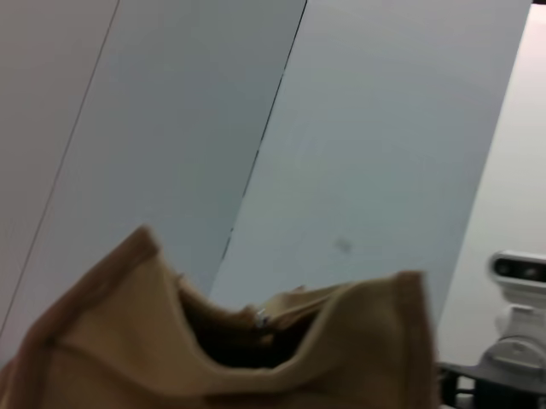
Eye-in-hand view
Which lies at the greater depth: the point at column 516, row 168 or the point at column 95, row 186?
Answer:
The point at column 516, row 168 lies farther out.
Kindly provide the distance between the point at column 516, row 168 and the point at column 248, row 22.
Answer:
roughly 1.821 m
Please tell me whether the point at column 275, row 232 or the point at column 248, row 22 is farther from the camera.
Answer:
It's the point at column 275, row 232.
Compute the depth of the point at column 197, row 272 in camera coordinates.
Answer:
Its depth is about 0.895 m.
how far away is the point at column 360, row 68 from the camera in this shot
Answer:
Roughly 0.961 m.
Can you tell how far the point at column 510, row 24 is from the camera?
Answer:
0.960 m.
